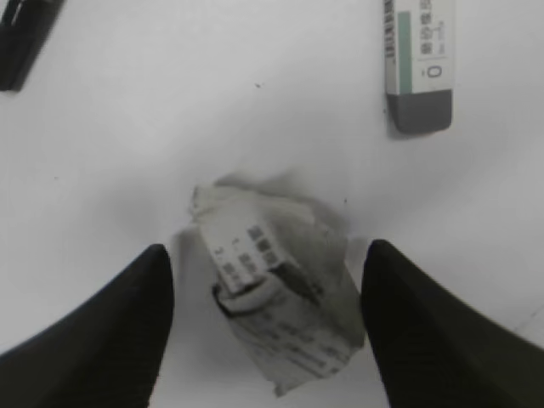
how much distance between gripper fingers and the paper located at x=276, y=293
Report lengths in mm.
Answer:
~14 millimetres
